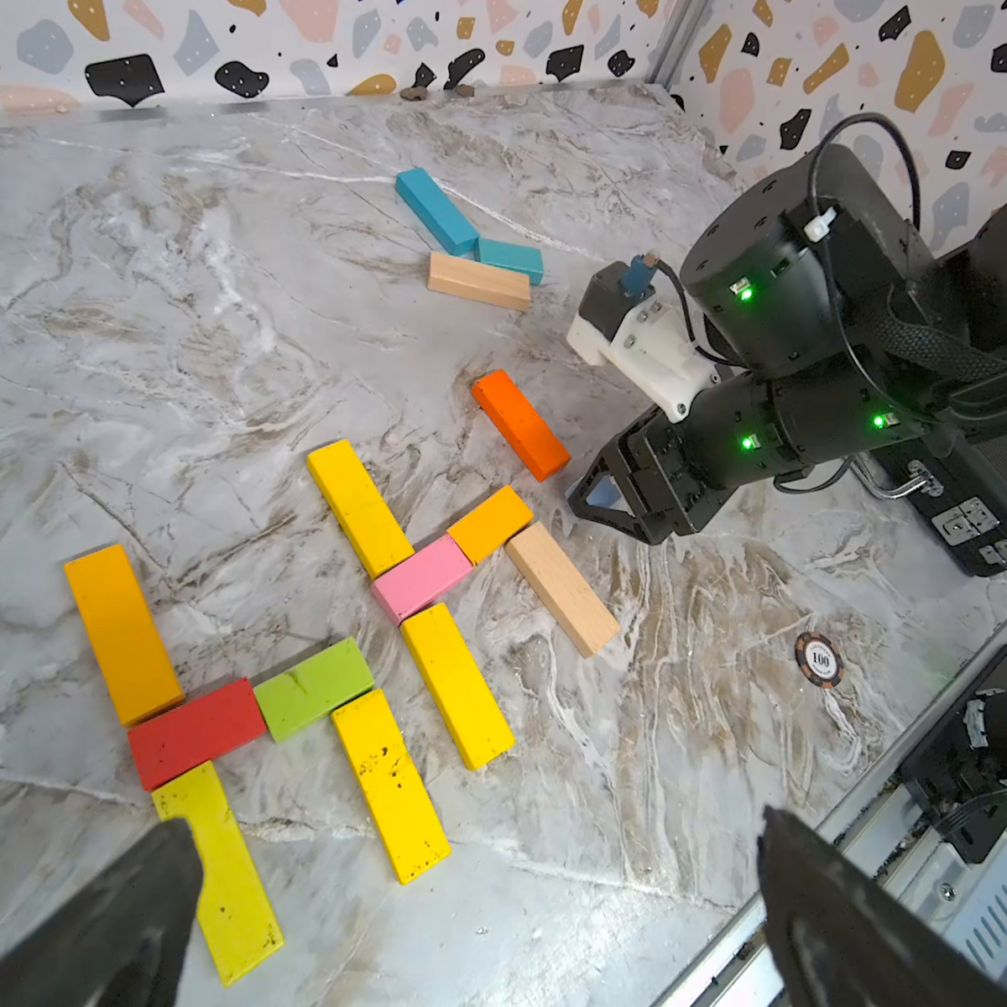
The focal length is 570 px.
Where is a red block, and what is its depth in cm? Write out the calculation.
Position in the image: (197, 732)
Edges: (181, 704), (209, 760)
Size in pixels = sqrt((209 - 181)^2 + (760 - 704)^2) = 63 px
Real size ≈ 3.1 cm
Distance = focal length * real size / size in pixels = 570 * 3.1 / 63 = 28.0 cm
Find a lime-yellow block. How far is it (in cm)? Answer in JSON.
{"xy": [220, 873], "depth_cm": 26.9}
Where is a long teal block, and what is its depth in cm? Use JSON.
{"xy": [437, 209], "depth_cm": 50.9}
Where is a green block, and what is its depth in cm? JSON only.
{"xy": [313, 690], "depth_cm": 31.2}
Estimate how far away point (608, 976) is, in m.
0.305
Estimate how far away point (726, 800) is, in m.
0.364
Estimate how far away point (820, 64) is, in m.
0.641
